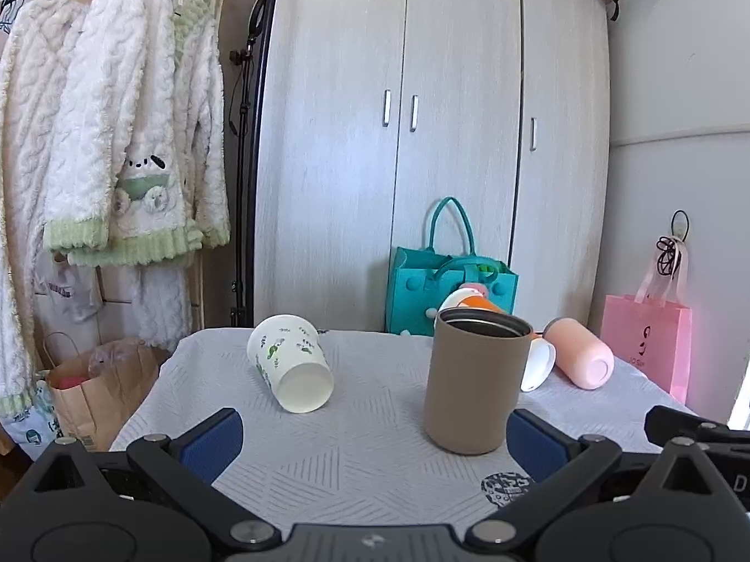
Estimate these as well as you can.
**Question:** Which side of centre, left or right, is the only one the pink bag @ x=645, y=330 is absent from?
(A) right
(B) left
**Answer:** B

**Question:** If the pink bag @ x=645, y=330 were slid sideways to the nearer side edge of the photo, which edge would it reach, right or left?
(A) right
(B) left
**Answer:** A

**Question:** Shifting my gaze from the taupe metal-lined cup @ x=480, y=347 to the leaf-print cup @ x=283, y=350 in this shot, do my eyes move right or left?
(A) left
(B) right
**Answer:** A

